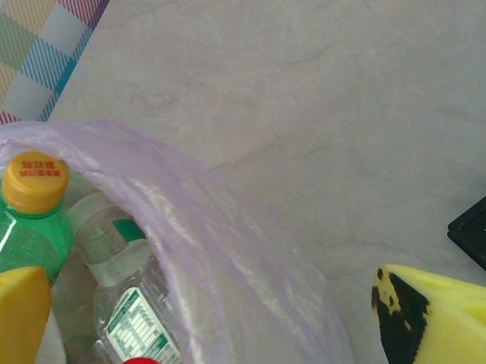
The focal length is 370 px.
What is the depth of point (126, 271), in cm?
20.6
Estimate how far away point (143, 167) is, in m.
0.156
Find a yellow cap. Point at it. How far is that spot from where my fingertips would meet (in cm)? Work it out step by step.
Where the fingertips would meet: at (209, 285), depth ≈ 9.3 cm
Yellow cap: at (34, 181), depth ≈ 17.3 cm
Forward = object depth - fingertip depth = 17.3 - 9.3 = 8.0 cm
Right of the fingertips ≈ -8.3 cm
Down from the fingertips ≈ -1.9 cm
Distance = √(forward² + right² + down²) = √(8.0² + (-8.3)² + (-1.9)²) = 11.7 cm
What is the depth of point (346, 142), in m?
0.418
